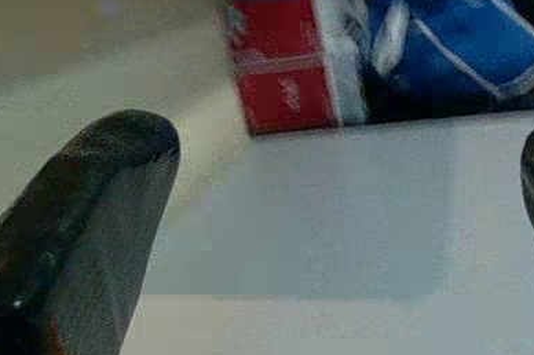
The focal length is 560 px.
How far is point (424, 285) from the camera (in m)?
0.39
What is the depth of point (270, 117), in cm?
88.2
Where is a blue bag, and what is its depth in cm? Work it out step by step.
Location: (452, 40)
Endpoints: (370, 22), (530, 25)
Apparent size = √((530 − 370)² + (25 − 22)²) = 160 px
Physical size ≈ 24.2 cm
Depth = focal length × physical size ÷ apparent size = 560 × 24.2 ÷ 160 = 84.7 cm
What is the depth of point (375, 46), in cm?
86.1
